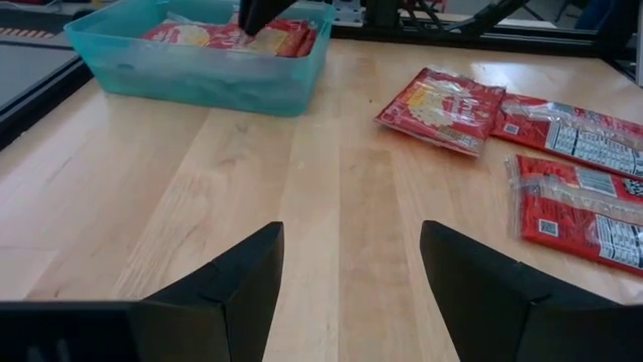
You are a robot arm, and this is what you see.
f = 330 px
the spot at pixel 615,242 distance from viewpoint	234 millimetres
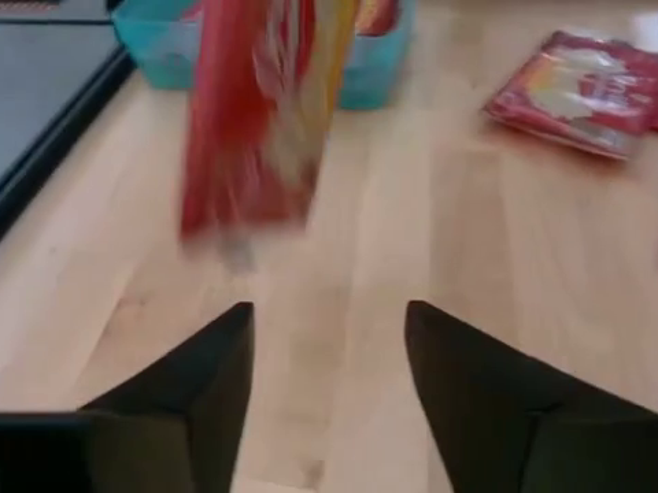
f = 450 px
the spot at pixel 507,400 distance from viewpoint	66 millimetres
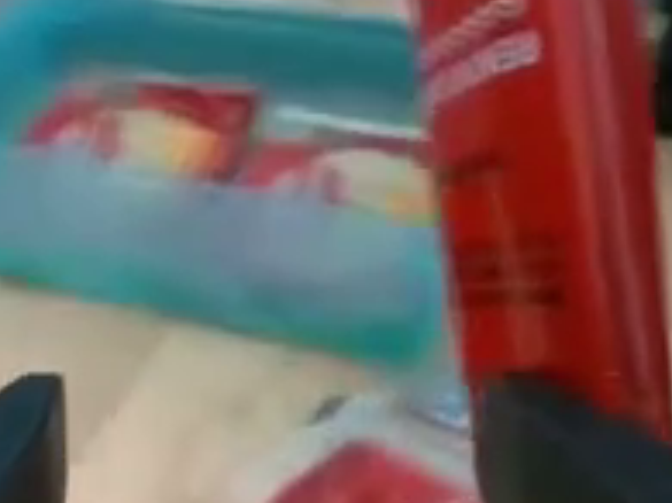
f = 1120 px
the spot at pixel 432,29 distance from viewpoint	123 millimetres
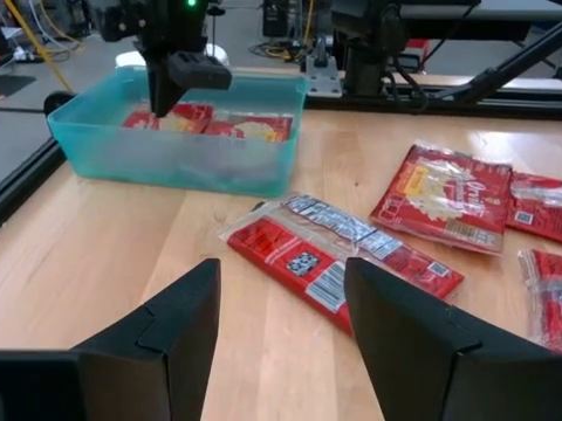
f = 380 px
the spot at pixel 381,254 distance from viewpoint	308 millimetres
